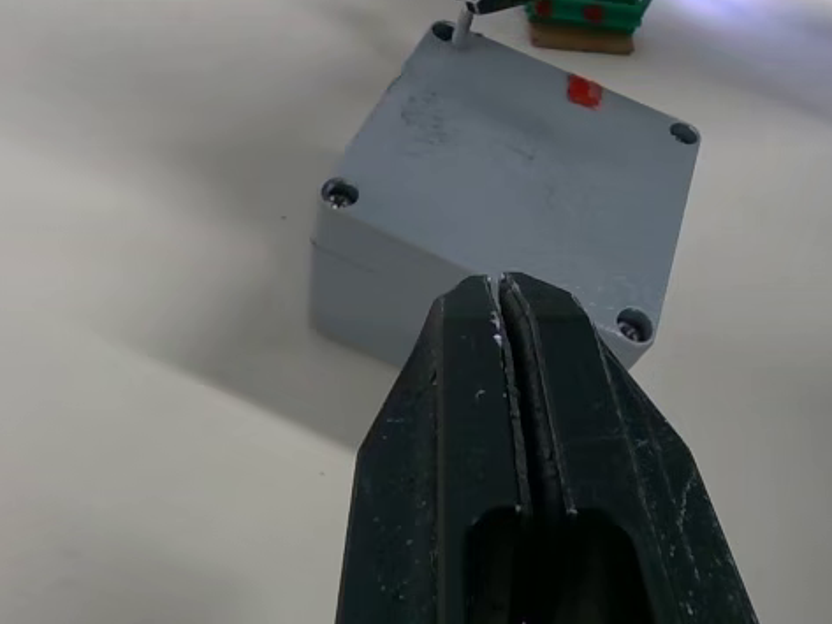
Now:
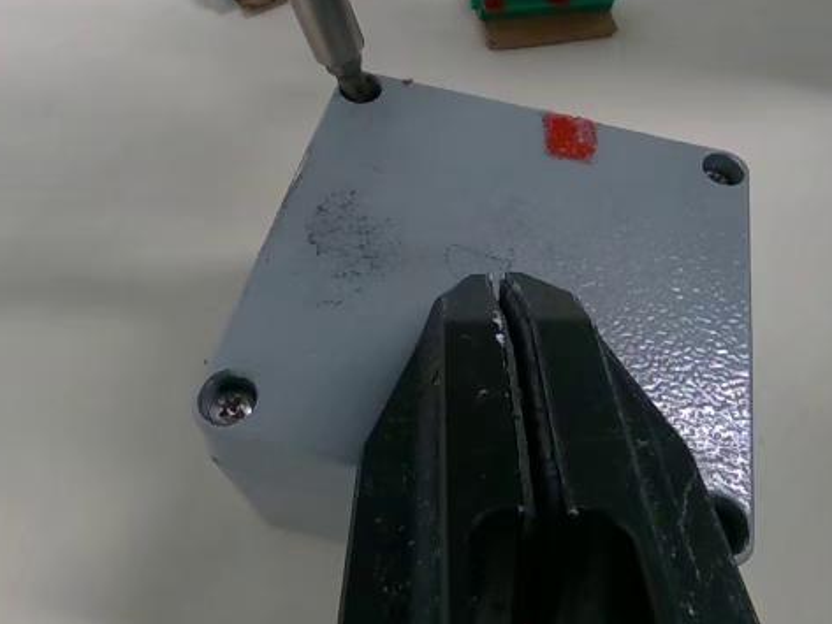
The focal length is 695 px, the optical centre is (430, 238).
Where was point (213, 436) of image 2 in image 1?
[324, 217]
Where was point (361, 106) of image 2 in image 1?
[445, 43]
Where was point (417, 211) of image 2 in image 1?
[475, 115]
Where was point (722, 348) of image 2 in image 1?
[656, 234]
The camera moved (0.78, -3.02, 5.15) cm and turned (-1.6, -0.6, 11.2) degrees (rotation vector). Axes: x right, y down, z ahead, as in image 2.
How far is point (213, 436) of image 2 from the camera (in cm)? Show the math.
Same point in image 1: (324, 217)
Lens distortion: small
With the camera's turn undone = (324, 217) rotated by (1.6, 0.6, -11.2) degrees = (327, 218)
Parallax in y = 218 - 436 = -218 px
Pixels from centre = 218 - 238 = -20 px
Depth = (focal length × move down - pixels from centre × move ahead) / parallax = (695 × (-3.02) - (-20) × 5.15) / (-218) = (-2098.9 - (-103)) / (-218) = -1995.9 / (-218) = 9.2 cm
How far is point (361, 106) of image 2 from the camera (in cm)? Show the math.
Same point in image 1: (445, 43)
Lens distortion: small
With the camera's turn undone = (445, 43) rotated by (1.6, 0.6, -11.2) degrees = (412, 22)
Parallax in y = 22 - 106 = -84 px
Pixels from centre = 22 - 238 = -216 px
Depth = (focal length × move down - pixels from centre × move ahead) / parallax = (695 × (-3.02) - (-216) × 5.15) / (-84) = (-2098.9 - (-1112.4)) / (-84) = -986.5 / (-84) = 11.7 cm
